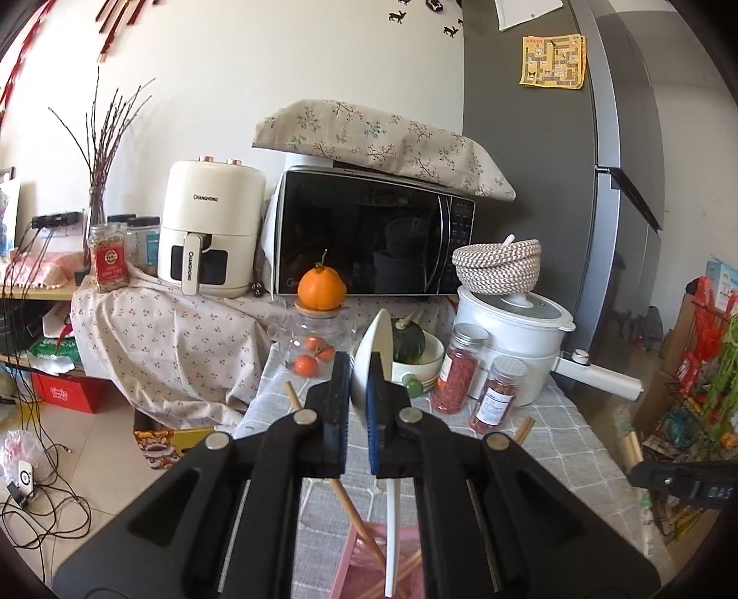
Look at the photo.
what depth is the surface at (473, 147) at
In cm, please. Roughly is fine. Somewhere near 56 cm.
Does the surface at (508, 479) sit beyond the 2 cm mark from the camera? yes
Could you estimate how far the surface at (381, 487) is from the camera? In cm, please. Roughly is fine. That's 28 cm.
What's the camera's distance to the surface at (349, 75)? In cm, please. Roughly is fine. 72 cm from the camera.
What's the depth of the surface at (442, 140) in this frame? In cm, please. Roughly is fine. Estimated at 53 cm.
